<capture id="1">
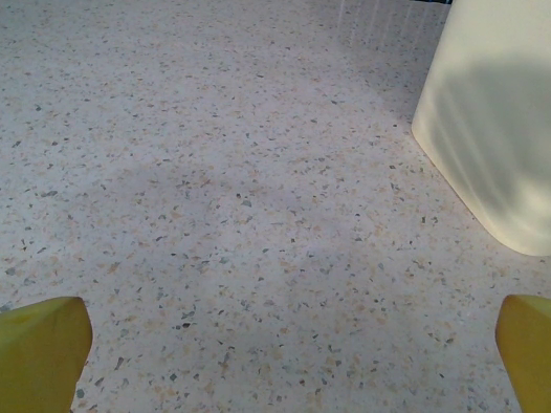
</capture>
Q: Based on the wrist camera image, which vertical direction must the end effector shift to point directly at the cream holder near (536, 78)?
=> In the picture, up.
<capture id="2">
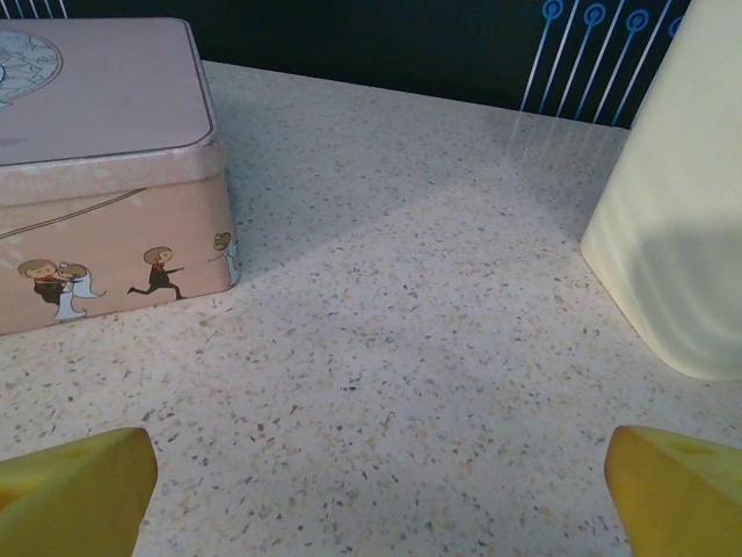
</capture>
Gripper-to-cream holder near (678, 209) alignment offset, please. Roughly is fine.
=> Shift 14 centimetres right and 1 centimetre up.
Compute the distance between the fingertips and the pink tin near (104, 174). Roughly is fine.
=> Something like 15 centimetres.
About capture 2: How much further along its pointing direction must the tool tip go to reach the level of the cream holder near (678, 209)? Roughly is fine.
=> 14 centimetres.
